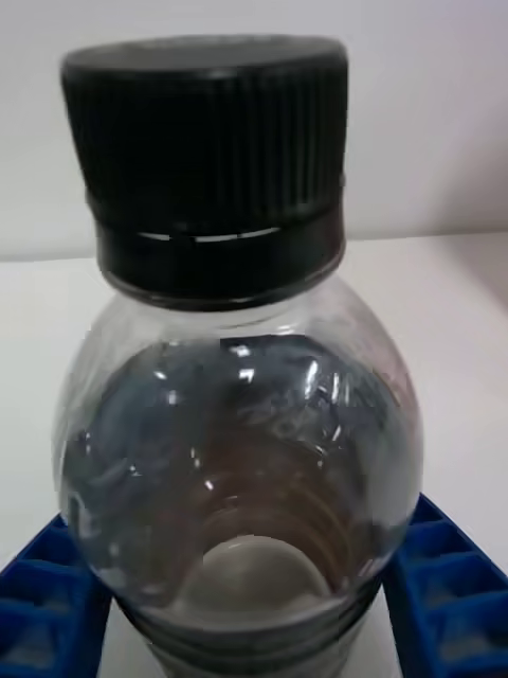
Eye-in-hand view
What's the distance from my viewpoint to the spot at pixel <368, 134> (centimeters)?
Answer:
Depth: 33.1 cm.
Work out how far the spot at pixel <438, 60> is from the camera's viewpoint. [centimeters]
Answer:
Roughly 30.0 cm from the viewpoint.
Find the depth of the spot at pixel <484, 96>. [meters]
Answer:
The depth is 0.316 m.
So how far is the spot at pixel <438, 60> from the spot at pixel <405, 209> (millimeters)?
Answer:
About 113 mm apart.
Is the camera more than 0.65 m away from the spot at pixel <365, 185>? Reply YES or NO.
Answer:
NO.
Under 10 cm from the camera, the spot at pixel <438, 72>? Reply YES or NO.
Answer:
NO.
